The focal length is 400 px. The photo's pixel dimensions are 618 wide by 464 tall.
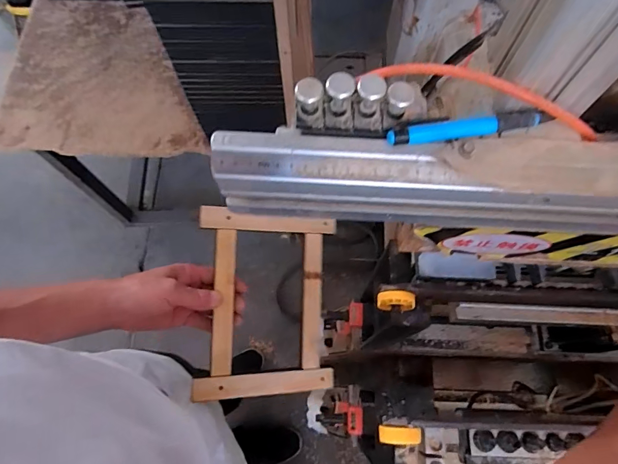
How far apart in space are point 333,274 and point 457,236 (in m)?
1.179

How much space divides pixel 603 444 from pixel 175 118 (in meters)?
0.990

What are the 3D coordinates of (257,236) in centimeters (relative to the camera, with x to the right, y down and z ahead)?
(-20.5, 1.8, 164.4)

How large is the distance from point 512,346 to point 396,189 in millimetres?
837

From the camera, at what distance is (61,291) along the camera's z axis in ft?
1.508

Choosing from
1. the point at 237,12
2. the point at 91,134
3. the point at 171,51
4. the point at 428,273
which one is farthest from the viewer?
the point at 91,134

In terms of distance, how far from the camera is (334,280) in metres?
1.532

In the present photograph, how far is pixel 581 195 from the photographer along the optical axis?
0.290 m

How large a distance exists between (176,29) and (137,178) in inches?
47.02

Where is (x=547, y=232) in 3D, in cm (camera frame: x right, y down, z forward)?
(21.9, 0.0, 36.0)

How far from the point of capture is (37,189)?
200.7 centimetres

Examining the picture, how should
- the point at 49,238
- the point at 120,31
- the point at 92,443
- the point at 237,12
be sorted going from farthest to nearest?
the point at 49,238 > the point at 120,31 > the point at 237,12 > the point at 92,443

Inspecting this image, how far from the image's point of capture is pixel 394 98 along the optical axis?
0.894 ft

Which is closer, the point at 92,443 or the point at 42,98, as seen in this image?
the point at 92,443

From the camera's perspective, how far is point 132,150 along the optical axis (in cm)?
96.9

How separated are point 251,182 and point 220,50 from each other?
47.9 centimetres

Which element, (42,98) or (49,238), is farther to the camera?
(49,238)

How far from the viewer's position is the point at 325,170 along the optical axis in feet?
0.960

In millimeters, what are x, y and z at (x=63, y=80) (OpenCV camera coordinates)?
(-638, -396, 1089)

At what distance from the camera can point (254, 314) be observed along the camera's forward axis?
5.229 feet

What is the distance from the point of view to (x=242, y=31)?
64.6 centimetres

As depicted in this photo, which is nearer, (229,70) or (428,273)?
(428,273)

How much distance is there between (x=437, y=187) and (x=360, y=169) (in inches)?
2.29
